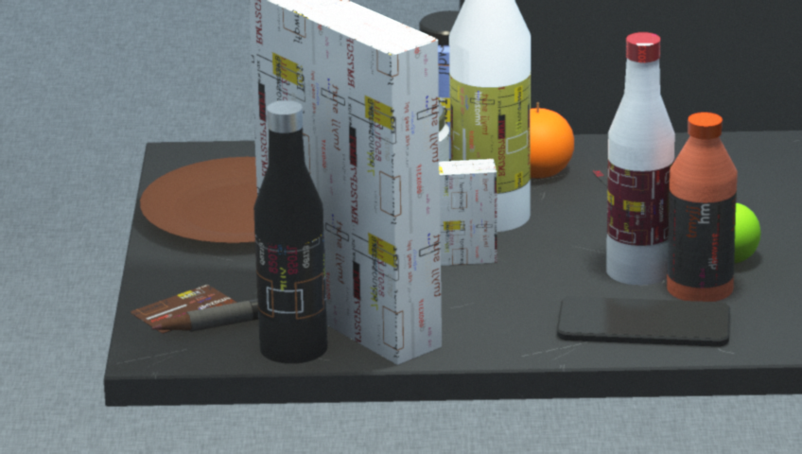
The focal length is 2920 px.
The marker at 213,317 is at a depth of two hundred sixty centimetres.
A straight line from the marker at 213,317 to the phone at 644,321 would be thirty-eight centimetres long.
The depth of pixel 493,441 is four hundred one centimetres.
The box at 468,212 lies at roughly two hundred seventy centimetres from the camera.
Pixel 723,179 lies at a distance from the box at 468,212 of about twenty-five centimetres.
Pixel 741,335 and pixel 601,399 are one hundred fifty-three centimetres apart.
